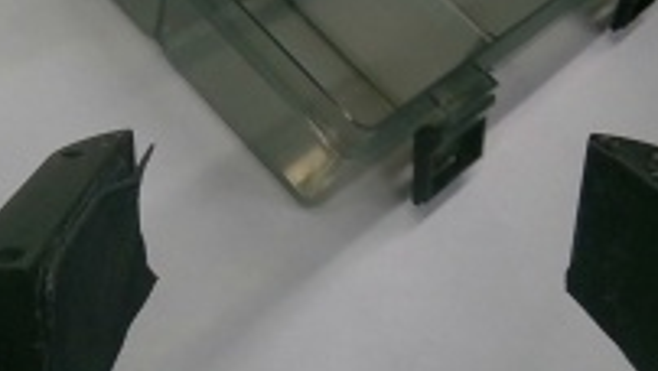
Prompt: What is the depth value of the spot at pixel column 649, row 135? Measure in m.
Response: 0.242 metres.

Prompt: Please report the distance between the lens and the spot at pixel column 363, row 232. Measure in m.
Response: 0.187 metres.

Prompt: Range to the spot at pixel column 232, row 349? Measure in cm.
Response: 16.2 centimetres.

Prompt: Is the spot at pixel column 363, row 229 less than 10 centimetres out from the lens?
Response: No.

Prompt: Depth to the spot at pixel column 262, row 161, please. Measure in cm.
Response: 18.7 centimetres.

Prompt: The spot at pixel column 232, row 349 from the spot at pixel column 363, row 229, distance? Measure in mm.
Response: 48 millimetres.

